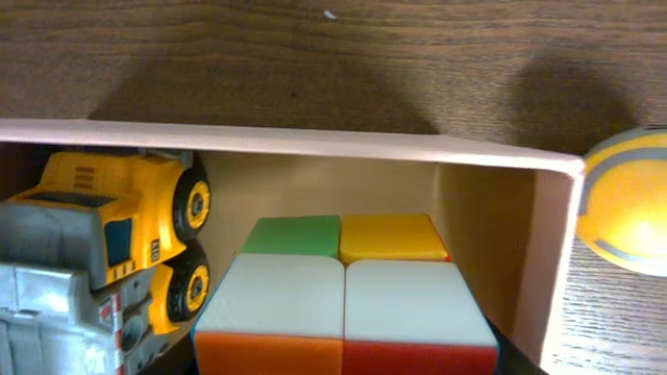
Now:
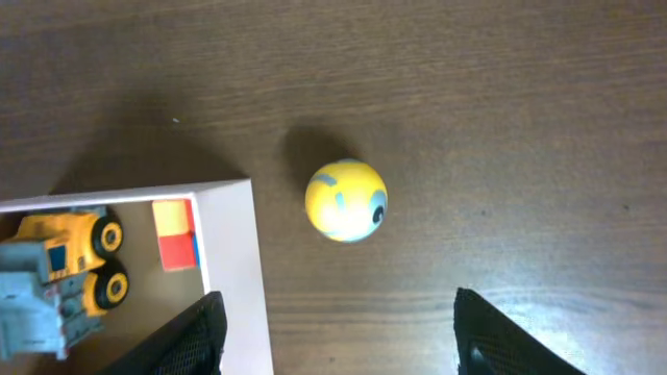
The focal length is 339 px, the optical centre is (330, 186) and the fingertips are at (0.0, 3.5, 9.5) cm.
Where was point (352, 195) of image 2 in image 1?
out of view
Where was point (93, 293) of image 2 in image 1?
[166, 299]
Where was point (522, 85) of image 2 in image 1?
out of view
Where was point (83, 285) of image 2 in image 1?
[151, 286]
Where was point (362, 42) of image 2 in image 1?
out of view
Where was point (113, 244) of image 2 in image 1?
[198, 217]
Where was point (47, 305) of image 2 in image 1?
[99, 331]
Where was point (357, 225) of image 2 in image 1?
out of view
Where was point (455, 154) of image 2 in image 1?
out of view
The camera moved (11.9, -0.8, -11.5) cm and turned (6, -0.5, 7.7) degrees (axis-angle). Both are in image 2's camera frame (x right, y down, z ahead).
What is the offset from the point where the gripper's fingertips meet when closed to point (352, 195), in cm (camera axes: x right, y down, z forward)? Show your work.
Match in image 1: out of view, so can't triangulate
Estimated depth ≈ 21.8 cm
Right of the camera = (x − centre x) × depth ÷ focal length = (352 − 330) × 21.8 ÷ 339 = 1.4 cm
Down from the camera = (y − centre y) × depth ÷ focal length = (195 − 186) × 21.8 ÷ 339 = 0.6 cm
Offset = (right, down, depth) − fingertips = (1.4, 0.6, 21.8) − (0.0, 3.5, 9.5) = (1.4, -2.9, 12.3) cm
Between the fingers? no
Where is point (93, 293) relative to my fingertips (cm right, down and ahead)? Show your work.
Match in image 1: (166, 299)
Lens distortion: small
Corrected for the turn = (166, 299) rotated by (-6, 0.5, -7.7) degrees = (182, 361)
Shift in x = 182 − 93 = 89 px
Pixels from centre = 182 − 330 = -148 px
Depth = (focal length × move right − pixels from centre × move ahead) ÷ shift = (339 × 11.9 − (-148) × (-11.5)) ÷ 89 = (4034.1 − 1702) ÷ 89 = 2332.1 ÷ 89 = 26.2 cm
Right of the camera ≈ -18.6 cm
Down from the camera ≈ 8.4 cm
Offset = (right, down, depth) − fingertips = (-18.6, 8.4, 26.2) − (0.0, 3.5, 9.5) = (-18.6, 4.9, 16.7) cm
Between the fingers? no
